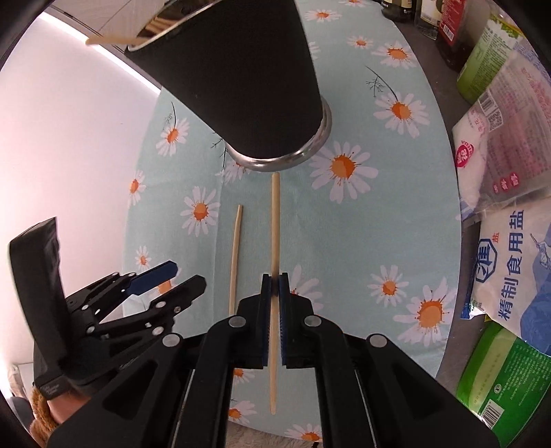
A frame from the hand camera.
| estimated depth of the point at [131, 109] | 1083 mm |
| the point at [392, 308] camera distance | 155 mm |
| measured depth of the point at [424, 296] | 146 mm |
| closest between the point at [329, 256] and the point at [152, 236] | the point at [329, 256] |
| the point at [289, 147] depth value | 180 mm |
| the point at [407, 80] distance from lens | 163 mm |
